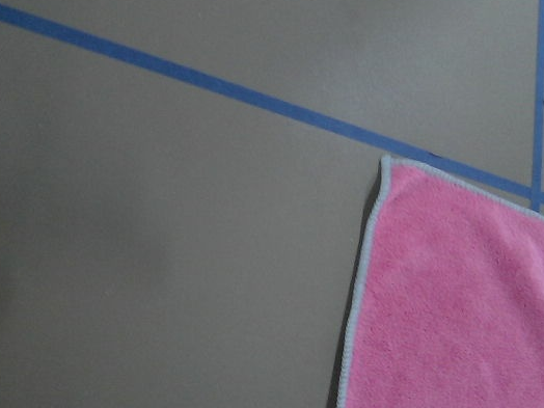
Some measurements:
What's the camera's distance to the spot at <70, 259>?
25.8 cm.
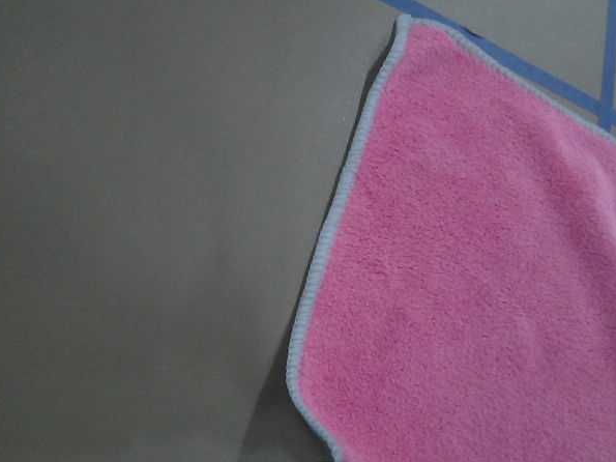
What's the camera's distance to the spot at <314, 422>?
18.4 cm.
